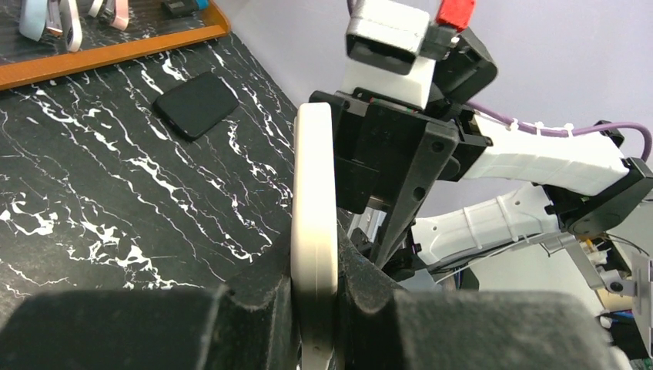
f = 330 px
Looking at this photo, is point (238, 206) farther from the camera than point (118, 249)?
a) Yes
b) No
Answer: a)
Please determine how far apart point (238, 206) and point (20, 151) are.
a) 38.4 cm
b) 59.0 cm
c) 25.0 cm
d) 90.6 cm
Answer: c)
Can you measure point (141, 27) to point (541, 104)?
a) 229.6 cm
b) 128.4 cm
c) 71.8 cm
d) 40.2 cm
Answer: c)
Say which is more distant from the camera: point (141, 27) or point (350, 88).
a) point (350, 88)
b) point (141, 27)
Answer: b)
How far back from the lens is point (322, 79)?
a) 74.1 cm
b) 38.8 cm
c) 141.4 cm
Answer: a)
what's the real distance point (350, 88) to point (118, 249)
a) 40.8 cm
b) 57.3 cm
c) 29.1 cm
Answer: c)
